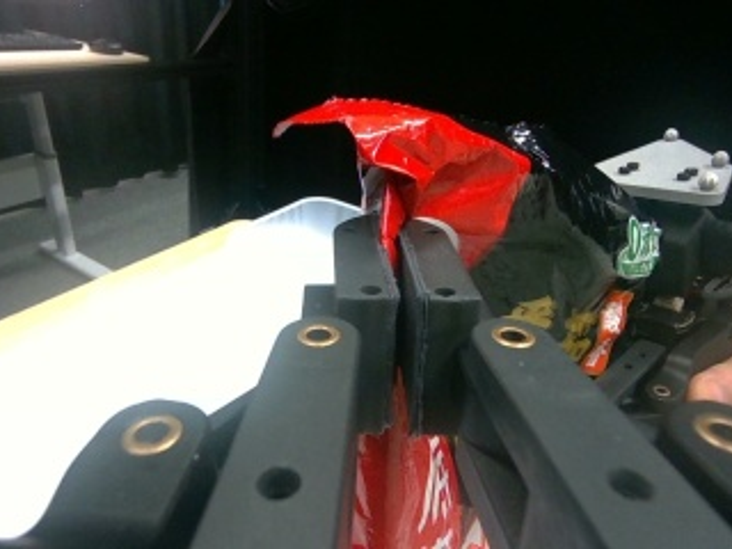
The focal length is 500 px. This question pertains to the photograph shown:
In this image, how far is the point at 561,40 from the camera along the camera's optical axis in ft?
2.52

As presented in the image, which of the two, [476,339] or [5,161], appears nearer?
[476,339]

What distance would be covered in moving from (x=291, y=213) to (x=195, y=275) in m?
0.14

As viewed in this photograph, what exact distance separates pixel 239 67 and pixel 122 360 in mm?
1111

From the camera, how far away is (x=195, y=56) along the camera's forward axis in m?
1.32

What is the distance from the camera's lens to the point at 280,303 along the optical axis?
0.47m

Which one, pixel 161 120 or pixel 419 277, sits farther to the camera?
pixel 161 120

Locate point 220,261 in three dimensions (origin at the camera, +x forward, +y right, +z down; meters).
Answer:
(0.554, -0.163, -0.014)

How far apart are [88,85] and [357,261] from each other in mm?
1282

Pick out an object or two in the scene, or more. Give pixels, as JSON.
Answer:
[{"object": "red foil", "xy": [463, 172]}]

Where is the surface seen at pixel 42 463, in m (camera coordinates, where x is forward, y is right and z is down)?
(0.307, -0.205, 0.120)

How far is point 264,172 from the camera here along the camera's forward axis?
147.9 centimetres

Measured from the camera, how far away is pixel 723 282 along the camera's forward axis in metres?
0.21

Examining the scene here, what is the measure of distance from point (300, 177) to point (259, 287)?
962 millimetres

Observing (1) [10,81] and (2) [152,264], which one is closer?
(2) [152,264]

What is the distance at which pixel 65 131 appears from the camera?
207.8 centimetres

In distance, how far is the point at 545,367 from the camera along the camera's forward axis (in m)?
0.07

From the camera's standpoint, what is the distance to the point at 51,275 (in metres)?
1.68
